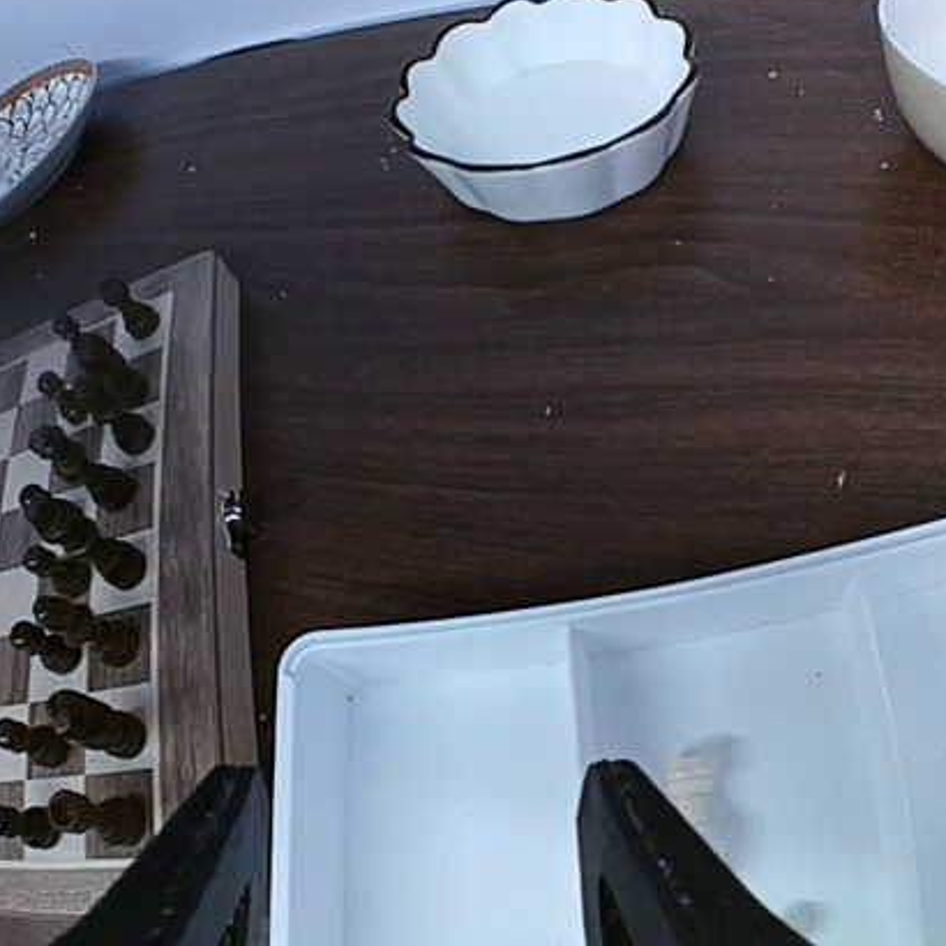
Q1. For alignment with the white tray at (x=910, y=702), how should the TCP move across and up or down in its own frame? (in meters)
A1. right 0.140 m, down 0.067 m

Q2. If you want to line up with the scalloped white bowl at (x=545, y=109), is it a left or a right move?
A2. right

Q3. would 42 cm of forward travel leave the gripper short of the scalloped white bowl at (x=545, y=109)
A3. no

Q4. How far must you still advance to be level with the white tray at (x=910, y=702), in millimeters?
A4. 66 mm

